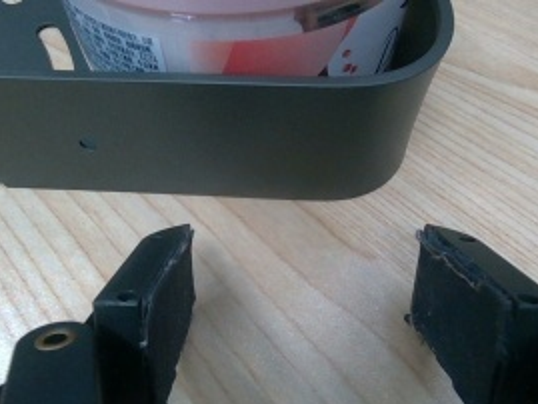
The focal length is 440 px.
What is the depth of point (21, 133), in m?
0.11
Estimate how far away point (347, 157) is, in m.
0.11
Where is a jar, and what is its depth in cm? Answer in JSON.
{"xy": [239, 31], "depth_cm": 8.5}
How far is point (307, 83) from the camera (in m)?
0.09
